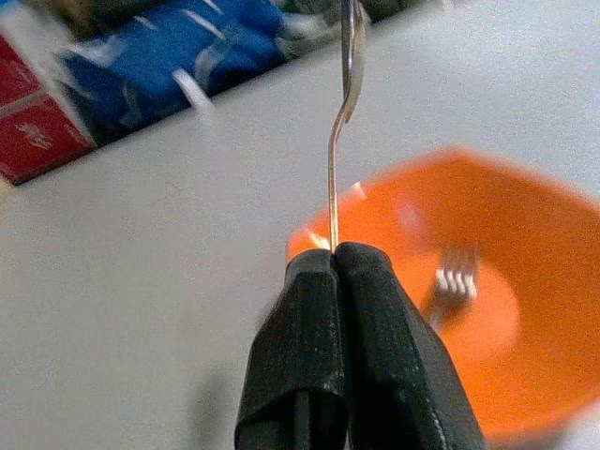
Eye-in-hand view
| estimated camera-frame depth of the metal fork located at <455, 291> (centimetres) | 25.0 |
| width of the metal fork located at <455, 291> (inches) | 1.0 |
